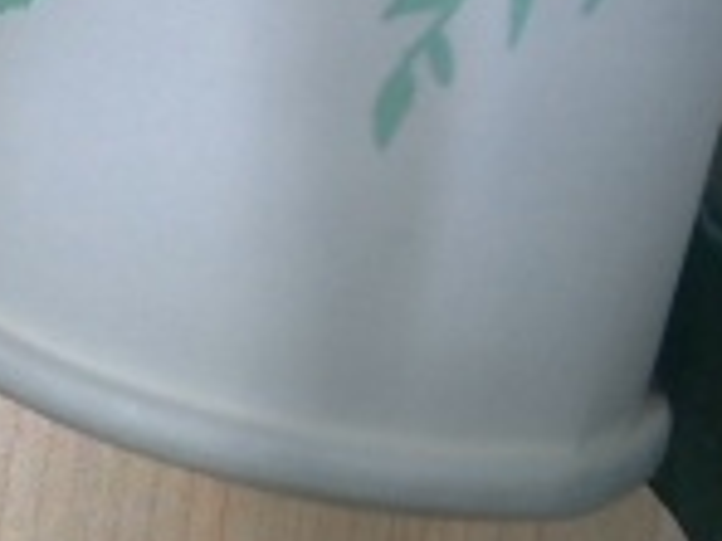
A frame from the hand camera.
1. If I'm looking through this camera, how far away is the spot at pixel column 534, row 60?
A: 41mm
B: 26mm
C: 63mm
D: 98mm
C
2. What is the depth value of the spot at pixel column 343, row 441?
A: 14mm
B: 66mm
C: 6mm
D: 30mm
B
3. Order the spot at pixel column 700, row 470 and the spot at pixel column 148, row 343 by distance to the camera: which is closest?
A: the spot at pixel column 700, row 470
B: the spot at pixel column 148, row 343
B
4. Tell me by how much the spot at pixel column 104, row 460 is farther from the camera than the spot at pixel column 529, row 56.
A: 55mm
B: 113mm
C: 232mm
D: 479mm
B
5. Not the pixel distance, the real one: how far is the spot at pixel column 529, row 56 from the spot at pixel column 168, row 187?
23mm
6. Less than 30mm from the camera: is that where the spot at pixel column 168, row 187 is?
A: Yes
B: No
B
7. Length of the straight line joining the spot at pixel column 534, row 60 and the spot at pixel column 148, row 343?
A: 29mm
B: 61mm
A
